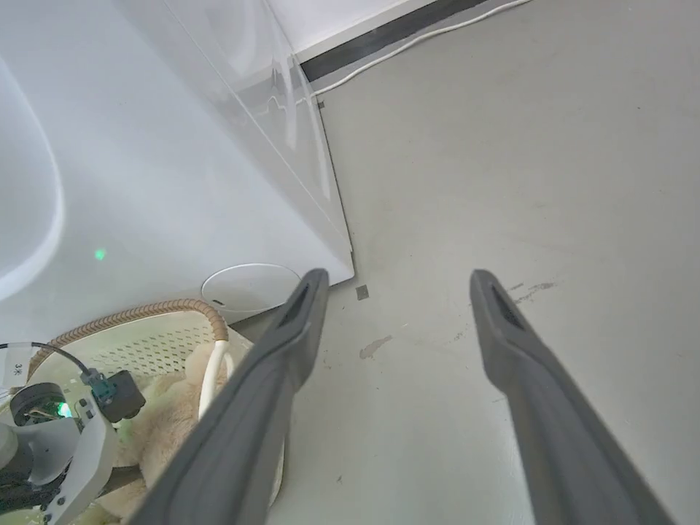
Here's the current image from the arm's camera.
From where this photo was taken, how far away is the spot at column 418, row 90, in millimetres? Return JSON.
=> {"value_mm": 645}
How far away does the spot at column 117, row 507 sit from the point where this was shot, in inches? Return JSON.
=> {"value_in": 15.2}
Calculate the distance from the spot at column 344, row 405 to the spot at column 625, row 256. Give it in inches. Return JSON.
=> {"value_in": 14.9}
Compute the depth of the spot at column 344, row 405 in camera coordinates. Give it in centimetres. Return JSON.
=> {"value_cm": 43.1}
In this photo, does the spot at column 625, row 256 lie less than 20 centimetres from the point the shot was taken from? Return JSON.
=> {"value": false}
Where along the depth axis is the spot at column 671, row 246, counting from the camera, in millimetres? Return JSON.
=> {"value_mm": 366}
